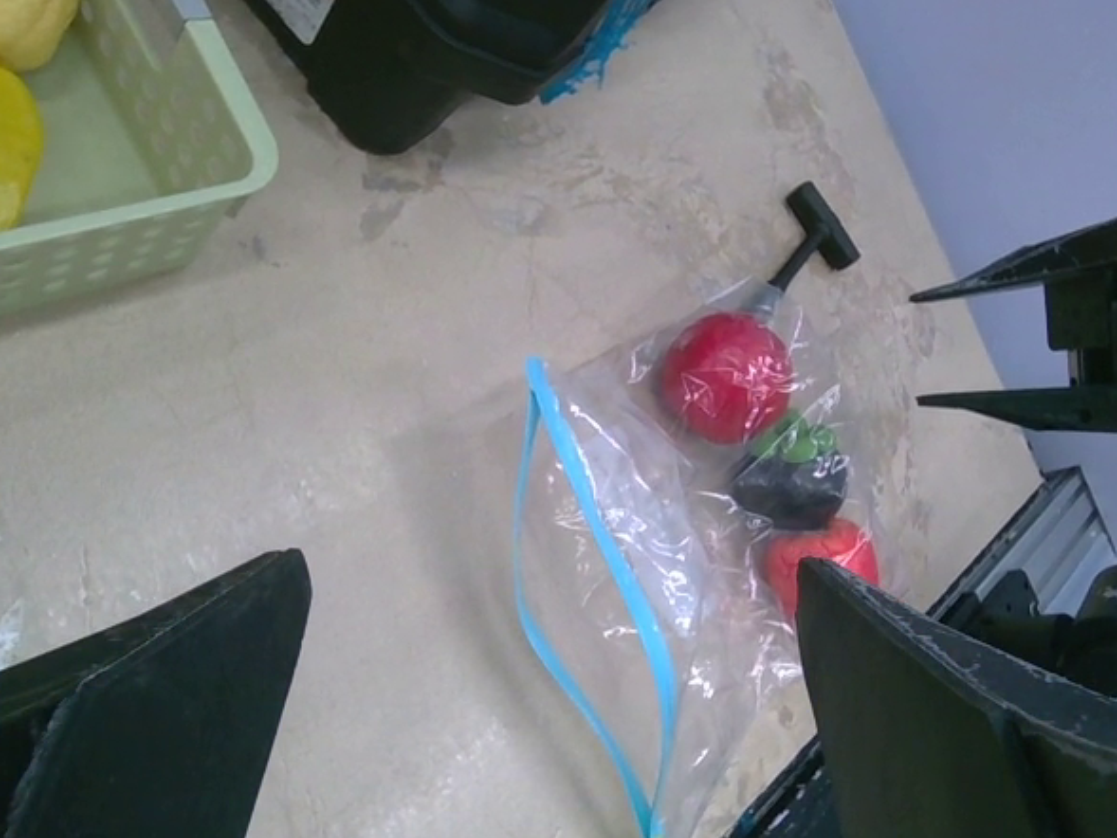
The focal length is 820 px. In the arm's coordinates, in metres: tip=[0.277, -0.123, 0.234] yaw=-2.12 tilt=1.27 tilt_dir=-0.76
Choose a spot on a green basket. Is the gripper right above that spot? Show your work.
Green basket: at (162, 148)
Where the gripper would land: (243, 666)
Gap right in the picture: about -0.071 m
Gap up in the picture: about 0.195 m
Picture right, in the arm's axes = (cos(yaw), sin(yaw)) = (cos(-2.12), sin(-2.12)) = (-0.522, -0.853)
Picture up, in the arm's axes = (-sin(yaw), cos(yaw)) = (0.853, -0.522)
Move = gap right * picture right + gap up * picture up = -0.071 * (-0.522, -0.853) + 0.195 * (0.853, -0.522) = (0.203, -0.041) m
Target = tip + move = (0.277, -0.123) + (0.203, -0.041) = (0.480, -0.164) m
Length of the move = sqrt(0.203^2 + (-0.041)^2) = 0.207 m
Lined up (within 0.02 m)? 0.207 >= 0.02, so no
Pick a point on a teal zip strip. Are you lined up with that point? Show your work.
Teal zip strip: at (541, 395)
Where the gripper would land: (243, 666)
Gap right in the picture: about 0.086 m
Gap up in the picture: about 0.111 m
Picture right, in the arm's axes = (cos(yaw), sin(yaw)) = (cos(-2.12), sin(-2.12)) = (-0.522, -0.853)
Picture up, in the arm's axes = (-sin(yaw), cos(yaw)) = (0.853, -0.522)
Move = gap right * picture right + gap up * picture up = 0.086 * (-0.522, -0.853) + 0.111 * (0.853, -0.522) = (0.050, -0.131) m
Target = tip + move = (0.277, -0.123) + (0.050, -0.131) = (0.327, -0.254) m
Length of the move = sqrt(0.050^2 + (-0.131)^2) = 0.140 m
Lined up (within 0.02 m)? 0.140 >= 0.02, so no
